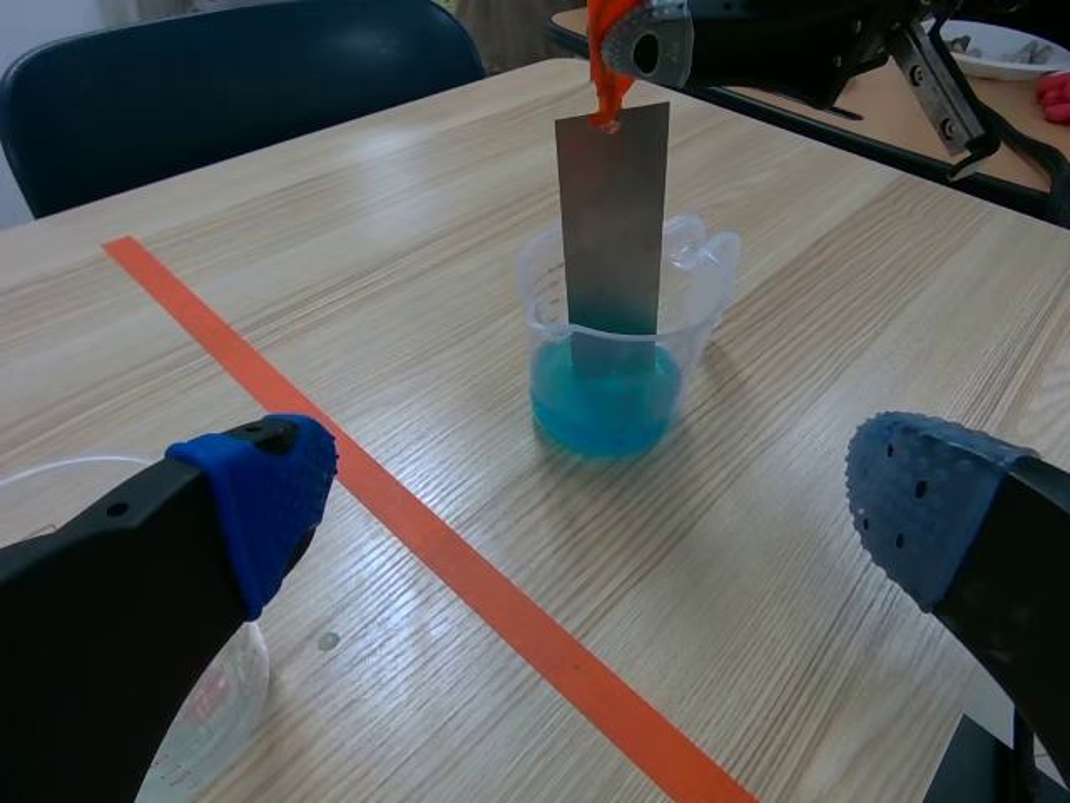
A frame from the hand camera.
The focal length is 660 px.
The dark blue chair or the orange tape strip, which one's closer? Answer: orange tape strip
